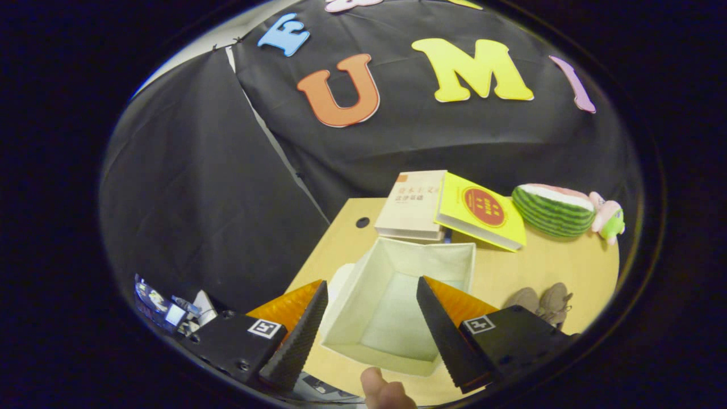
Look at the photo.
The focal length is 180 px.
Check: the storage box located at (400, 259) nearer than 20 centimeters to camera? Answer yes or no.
no
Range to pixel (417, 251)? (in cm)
Somewhere near 32.2 centimeters.
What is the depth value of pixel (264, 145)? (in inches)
That's 30.7 inches.
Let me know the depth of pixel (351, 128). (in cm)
About 63.5 centimeters.
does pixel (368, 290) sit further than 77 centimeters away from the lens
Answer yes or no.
no
